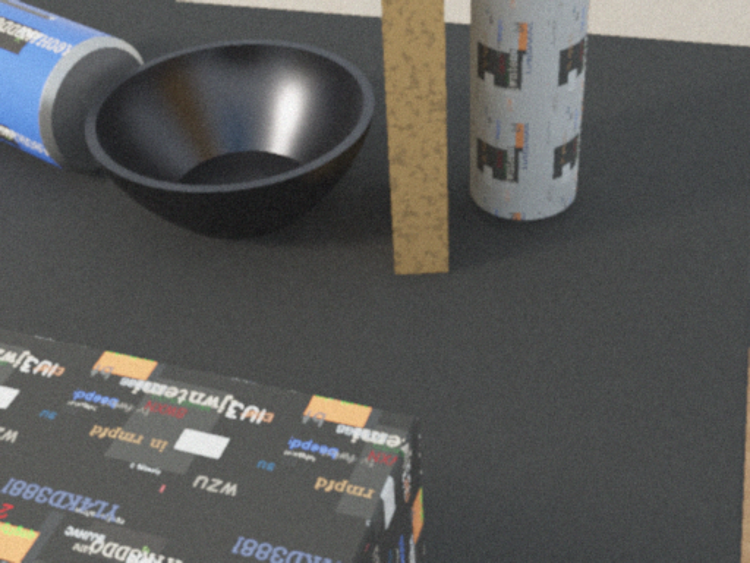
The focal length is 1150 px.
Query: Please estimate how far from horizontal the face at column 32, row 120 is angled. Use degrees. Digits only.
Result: 77
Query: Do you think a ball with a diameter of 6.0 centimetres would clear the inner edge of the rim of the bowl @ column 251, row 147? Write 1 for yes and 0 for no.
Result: 1
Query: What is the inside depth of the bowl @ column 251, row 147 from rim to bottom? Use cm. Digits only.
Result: 4.8
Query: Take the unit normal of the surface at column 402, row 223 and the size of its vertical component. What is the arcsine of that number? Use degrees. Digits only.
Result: 0
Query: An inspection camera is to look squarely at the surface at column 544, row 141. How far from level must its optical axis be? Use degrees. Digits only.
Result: 0
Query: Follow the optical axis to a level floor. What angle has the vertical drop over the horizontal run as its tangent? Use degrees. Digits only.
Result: 40
